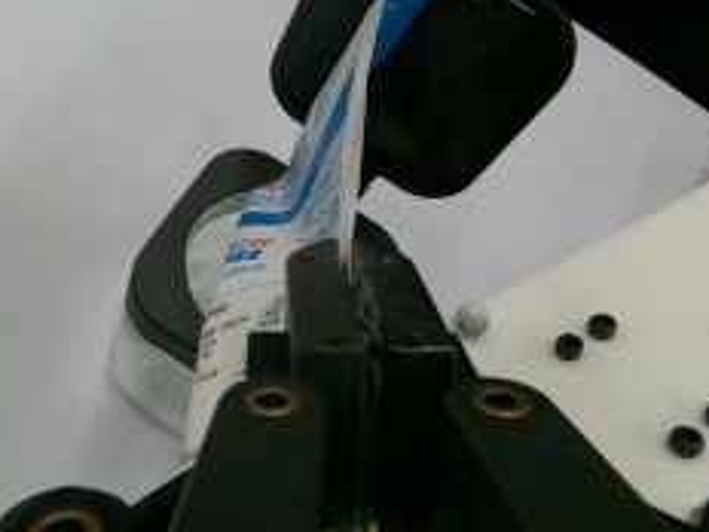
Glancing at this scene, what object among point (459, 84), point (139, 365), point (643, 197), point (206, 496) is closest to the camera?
point (206, 496)

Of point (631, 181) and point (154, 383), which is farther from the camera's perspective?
point (631, 181)

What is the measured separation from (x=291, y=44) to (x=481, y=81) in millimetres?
57

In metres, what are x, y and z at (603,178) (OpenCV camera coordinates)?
(0.147, -0.052, 0.417)

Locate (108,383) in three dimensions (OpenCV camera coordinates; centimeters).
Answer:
(-9.4, 4.5, 24.3)

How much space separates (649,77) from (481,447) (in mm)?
482

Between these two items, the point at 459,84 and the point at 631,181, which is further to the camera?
the point at 631,181

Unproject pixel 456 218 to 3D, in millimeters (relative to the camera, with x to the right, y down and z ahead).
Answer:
(52, -24, 354)

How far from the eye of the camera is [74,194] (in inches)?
10.75

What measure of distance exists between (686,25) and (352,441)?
0.688 m

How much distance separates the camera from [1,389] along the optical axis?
227mm

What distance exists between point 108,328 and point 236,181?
0.090 meters

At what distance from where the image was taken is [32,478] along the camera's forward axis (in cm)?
21.8

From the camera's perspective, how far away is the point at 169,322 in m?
0.180

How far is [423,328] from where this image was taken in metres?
0.087

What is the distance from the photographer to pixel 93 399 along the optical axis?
23.9 cm

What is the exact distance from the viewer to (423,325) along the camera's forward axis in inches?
3.45

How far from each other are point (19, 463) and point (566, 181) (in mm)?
323

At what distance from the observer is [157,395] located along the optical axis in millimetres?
231

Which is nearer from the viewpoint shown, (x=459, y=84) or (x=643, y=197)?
(x=459, y=84)

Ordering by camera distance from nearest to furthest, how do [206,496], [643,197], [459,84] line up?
[206,496] < [459,84] < [643,197]

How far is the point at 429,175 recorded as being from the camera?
0.215 metres

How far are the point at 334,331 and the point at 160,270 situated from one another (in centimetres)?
11.3
